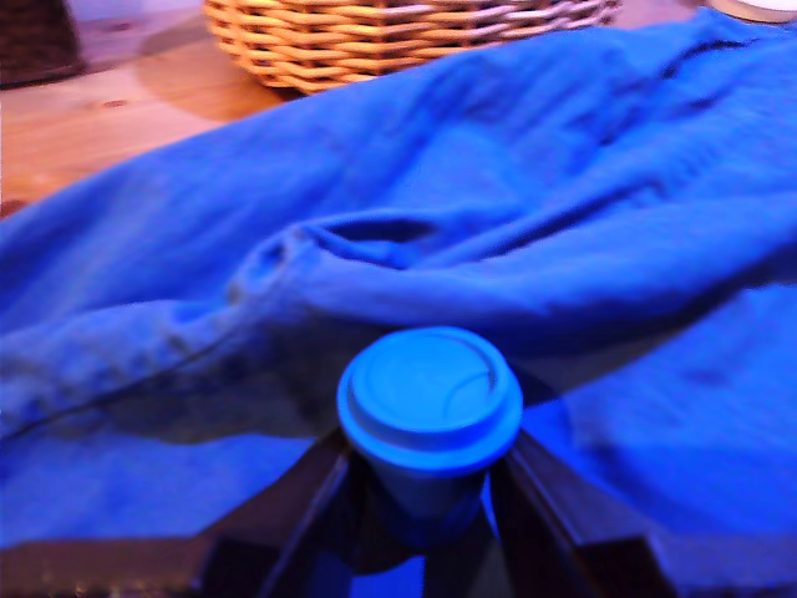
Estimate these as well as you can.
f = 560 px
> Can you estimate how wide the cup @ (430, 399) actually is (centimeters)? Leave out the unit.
3.0
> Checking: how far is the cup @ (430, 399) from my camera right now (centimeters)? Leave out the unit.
9.6
